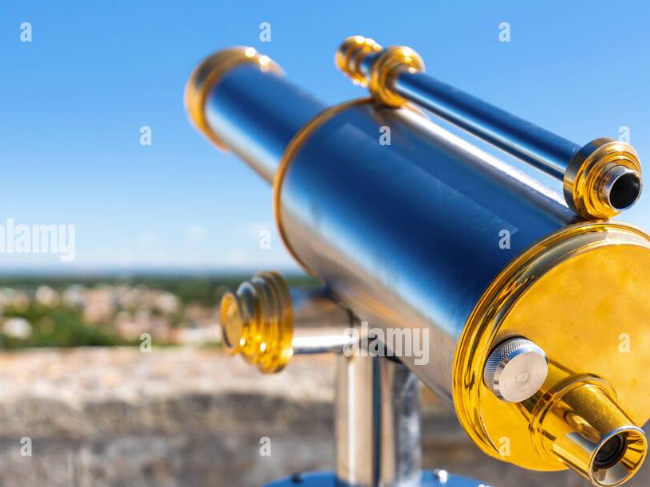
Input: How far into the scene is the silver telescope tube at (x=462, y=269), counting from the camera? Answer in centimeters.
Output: Approx. 92 cm
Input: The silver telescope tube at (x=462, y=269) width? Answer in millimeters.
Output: Approx. 153 mm
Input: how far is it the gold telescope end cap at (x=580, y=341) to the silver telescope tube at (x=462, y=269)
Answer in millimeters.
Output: Approx. 91 mm
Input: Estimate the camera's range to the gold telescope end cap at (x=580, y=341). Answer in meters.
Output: Approx. 0.91 m
